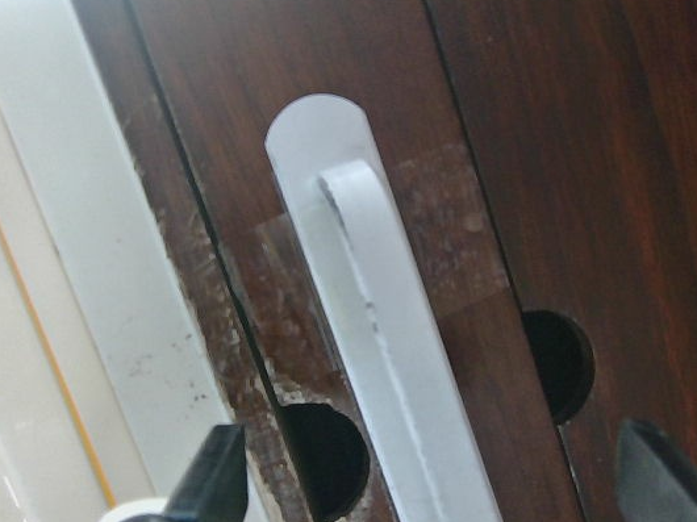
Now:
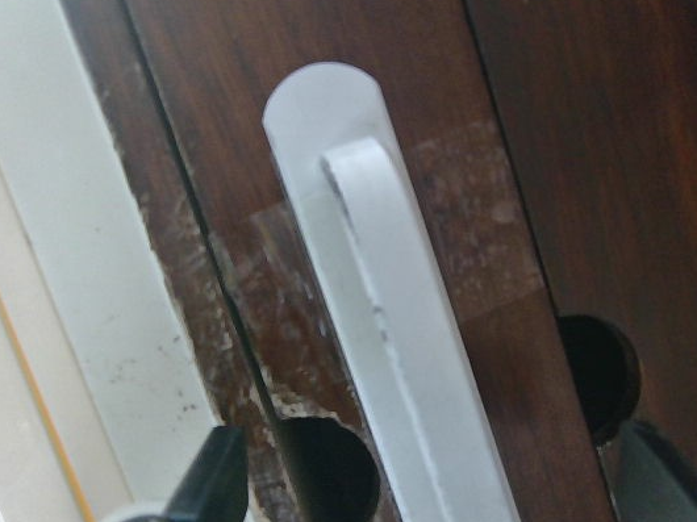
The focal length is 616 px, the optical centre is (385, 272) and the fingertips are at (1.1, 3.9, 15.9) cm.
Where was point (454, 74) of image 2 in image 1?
[429, 103]
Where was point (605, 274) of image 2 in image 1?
[562, 274]
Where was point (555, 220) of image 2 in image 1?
[518, 228]
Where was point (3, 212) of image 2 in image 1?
[34, 226]
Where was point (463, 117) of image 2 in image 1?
[438, 140]
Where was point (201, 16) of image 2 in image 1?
[210, 54]
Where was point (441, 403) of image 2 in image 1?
[424, 383]
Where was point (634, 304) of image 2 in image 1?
[587, 300]
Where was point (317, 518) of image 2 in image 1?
[315, 492]
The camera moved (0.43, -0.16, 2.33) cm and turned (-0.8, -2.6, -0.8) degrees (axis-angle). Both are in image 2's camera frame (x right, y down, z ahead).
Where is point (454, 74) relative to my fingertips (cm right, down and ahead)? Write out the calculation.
Match in image 1: (429, 103)
Lens distortion: small
Without the rotation = (429, 103) rotated by (0.8, 2.6, 0.8) degrees = (460, 94)
Disparity in y = 94 - 74 = 20 px
Pixels from centre = 94 - 272 = -178 px
Depth = (focal length × move down - pixels from centre × move ahead) / disparity = (616 × (-0.16) - (-178) × 2.33) / 20 = (-98.56 - (-414.74)) / 20 = 316.18 / 20 = 15.8 cm
Right of the camera = (x - centre x) × depth / focal length = (454 - 385) × 15.8 / 616 = 1.8 cm
Down from the camera = (y - centre y) × depth / focal length = (74 - 272) × 15.8 / 616 = -5.1 cm
Offset = (right, down, depth) - fingertips = (1.8, -5.1, 15.8) - (1.1, 3.9, 15.9) = (0.7, -9.0, -0.1) cm
Would closing now pinch that exact spot? no
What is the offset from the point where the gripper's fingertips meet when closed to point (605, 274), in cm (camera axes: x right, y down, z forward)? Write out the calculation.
Match in image 1: (562, 274)
Lens distortion: small, but the point shifts too little to triangulate reliably
Depth by eye ≈ 16.8 cm
Right of the camera = (x - centre x) × depth / focal length = (605 - 385) × 16.8 / 616 = 6.0 cm
Down from the camera = (y - centre y) × depth / focal length = (274 - 272) × 16.8 / 616 = 0.1 cm
Offset = (right, down, depth) - fingertips = (6.0, 0.1, 16.8) - (1.1, 3.9, 15.9) = (4.9, -3.8, 0.9) cm
Would closing now pinch that exact spot? no
